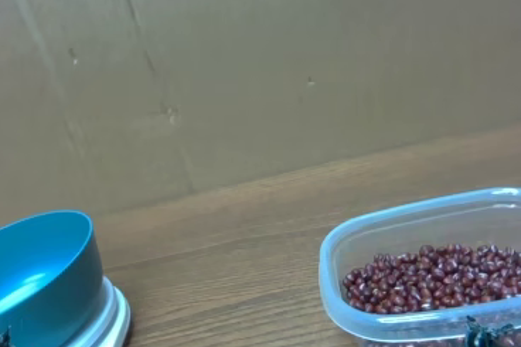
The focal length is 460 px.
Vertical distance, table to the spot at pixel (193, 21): 8.7 inches
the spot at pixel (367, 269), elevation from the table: 1.7 inches
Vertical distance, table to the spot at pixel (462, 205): 2.7 inches
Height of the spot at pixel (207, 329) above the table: 0.0 inches
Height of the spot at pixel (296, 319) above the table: 0.0 inches
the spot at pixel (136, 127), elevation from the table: 4.4 inches
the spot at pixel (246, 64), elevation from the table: 6.0 inches
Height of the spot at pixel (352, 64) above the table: 4.7 inches
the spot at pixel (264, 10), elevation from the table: 8.2 inches
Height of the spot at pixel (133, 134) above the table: 4.1 inches
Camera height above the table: 10.1 inches
